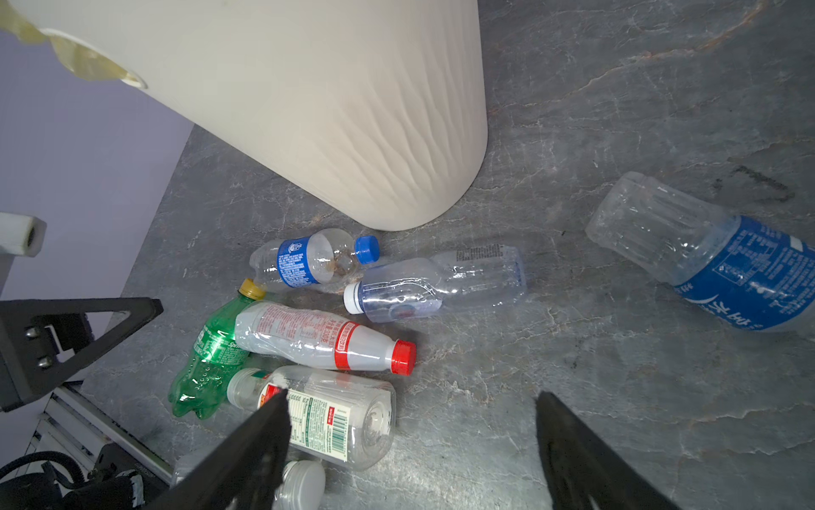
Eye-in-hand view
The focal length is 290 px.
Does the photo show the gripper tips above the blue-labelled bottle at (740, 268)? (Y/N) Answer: N
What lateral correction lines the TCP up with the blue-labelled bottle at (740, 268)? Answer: right: 21.2 centimetres
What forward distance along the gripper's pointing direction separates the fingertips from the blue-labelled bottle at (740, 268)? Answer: 9.3 centimetres
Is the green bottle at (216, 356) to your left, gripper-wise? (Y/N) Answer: Y
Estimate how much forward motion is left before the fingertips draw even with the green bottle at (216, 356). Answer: 18.7 centimetres
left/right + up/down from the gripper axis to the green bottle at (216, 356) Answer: left: 22.8 centimetres, down: 17.4 centimetres
